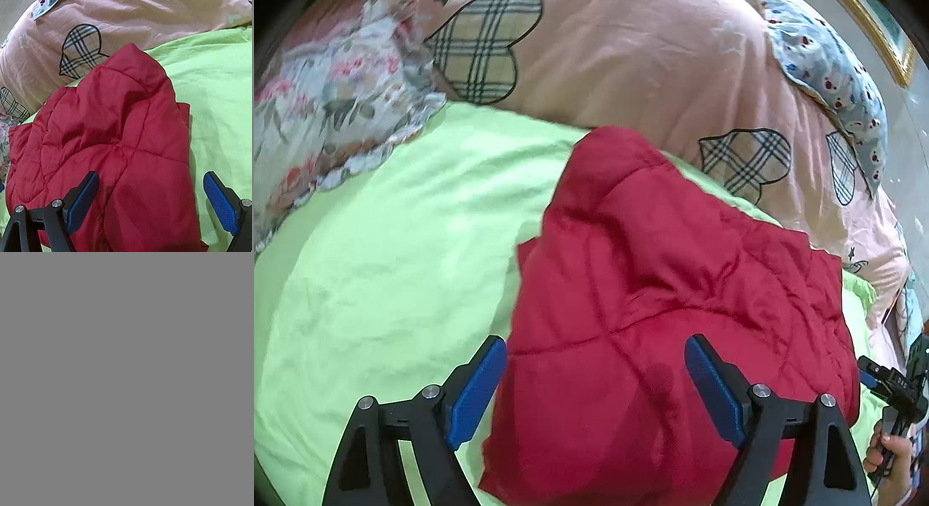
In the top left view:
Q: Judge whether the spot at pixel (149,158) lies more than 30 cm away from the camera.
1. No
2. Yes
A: 1
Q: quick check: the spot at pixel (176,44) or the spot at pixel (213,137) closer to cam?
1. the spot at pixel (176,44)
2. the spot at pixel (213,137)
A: 2
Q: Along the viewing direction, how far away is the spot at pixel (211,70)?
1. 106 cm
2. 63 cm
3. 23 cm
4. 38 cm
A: 3
